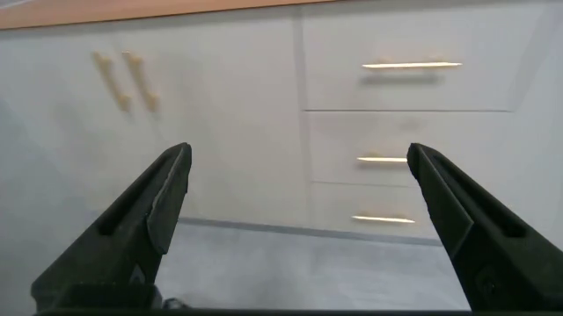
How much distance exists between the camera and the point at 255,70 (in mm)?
606

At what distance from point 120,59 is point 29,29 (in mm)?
210

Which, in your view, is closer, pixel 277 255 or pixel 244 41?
pixel 244 41

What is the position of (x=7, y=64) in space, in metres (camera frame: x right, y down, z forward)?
(-0.694, -0.238, 0.713)

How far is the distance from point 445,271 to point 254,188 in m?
0.632

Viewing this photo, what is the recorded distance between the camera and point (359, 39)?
1.750 feet

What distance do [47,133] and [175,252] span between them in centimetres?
56.1

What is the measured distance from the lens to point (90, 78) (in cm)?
69.0

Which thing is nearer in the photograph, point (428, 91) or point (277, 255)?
point (428, 91)

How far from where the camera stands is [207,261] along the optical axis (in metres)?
1.003

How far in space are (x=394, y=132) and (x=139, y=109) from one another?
0.624 meters

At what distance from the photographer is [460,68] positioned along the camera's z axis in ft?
1.769

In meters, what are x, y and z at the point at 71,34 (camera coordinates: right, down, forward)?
(-0.464, -0.274, 0.622)

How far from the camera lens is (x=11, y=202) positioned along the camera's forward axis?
0.840 meters

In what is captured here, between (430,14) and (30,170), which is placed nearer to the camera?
(430,14)

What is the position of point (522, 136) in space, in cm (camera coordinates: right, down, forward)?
(50.9, -4.8, 60.7)

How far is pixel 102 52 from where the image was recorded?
2.088ft

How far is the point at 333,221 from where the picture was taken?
2.925ft

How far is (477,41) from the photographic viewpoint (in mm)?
507

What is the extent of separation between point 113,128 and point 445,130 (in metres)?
0.839

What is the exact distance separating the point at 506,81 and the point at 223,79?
0.563 meters
